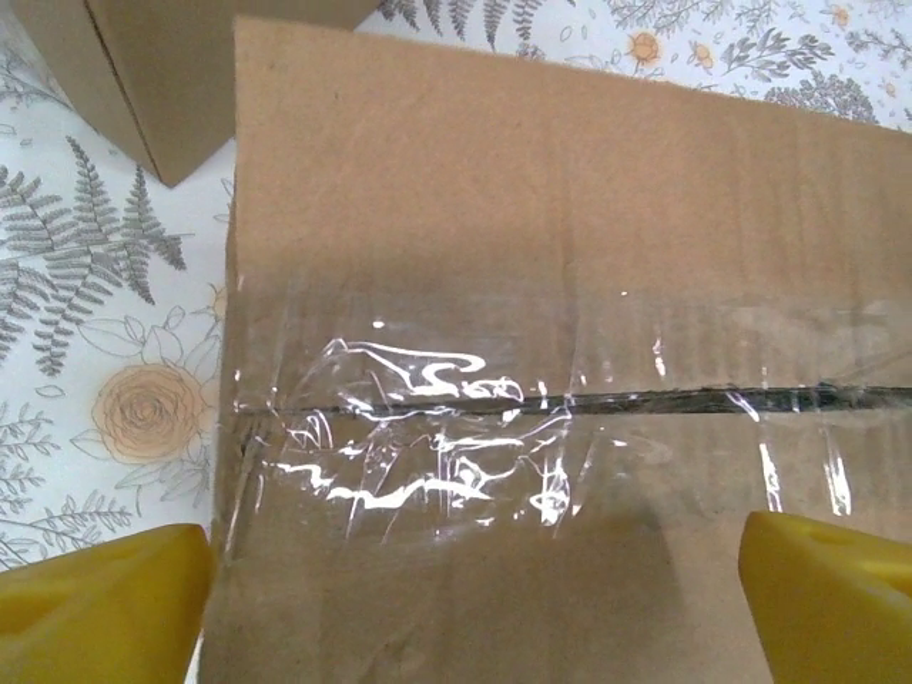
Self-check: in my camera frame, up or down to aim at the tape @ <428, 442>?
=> up
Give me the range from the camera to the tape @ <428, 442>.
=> 0.094 metres
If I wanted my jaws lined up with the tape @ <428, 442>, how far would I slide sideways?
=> 0.007 metres to the left
